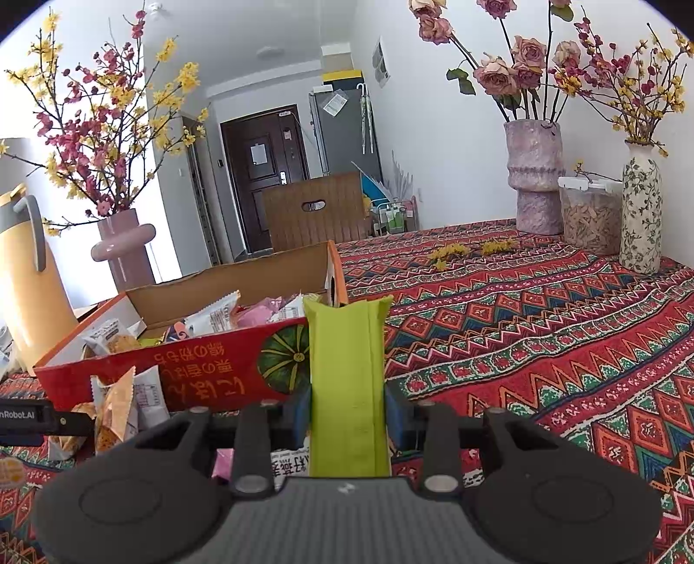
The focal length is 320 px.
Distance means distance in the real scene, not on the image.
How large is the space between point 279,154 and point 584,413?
492.0 cm

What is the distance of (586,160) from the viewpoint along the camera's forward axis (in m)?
0.479

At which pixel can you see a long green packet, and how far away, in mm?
(347,369), 133 mm

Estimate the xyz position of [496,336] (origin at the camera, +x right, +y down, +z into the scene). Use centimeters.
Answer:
(13.4, 2.0, 26.8)

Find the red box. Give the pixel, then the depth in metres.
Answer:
(195,373), 0.214 metres

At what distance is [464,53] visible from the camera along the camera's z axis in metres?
0.446

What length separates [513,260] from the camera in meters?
0.445

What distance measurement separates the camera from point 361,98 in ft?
8.450

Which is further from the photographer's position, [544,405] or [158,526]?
[544,405]

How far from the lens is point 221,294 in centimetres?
42.0

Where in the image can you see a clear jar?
(590, 217)

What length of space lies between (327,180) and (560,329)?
1098 mm

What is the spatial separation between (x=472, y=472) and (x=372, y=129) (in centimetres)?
316.3

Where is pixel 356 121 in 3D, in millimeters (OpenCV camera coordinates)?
(80, -1822, 2680)

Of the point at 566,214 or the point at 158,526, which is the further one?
the point at 566,214

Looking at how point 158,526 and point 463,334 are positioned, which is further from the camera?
point 463,334

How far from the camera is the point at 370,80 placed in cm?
228.5

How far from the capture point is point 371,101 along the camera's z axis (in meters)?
2.510

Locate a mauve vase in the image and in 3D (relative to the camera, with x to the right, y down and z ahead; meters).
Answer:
[536, 174], at (0.363, -0.268, 0.503)

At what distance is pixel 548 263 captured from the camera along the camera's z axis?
1.344 ft

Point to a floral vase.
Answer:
[642, 208]

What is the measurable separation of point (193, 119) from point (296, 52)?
1506 millimetres
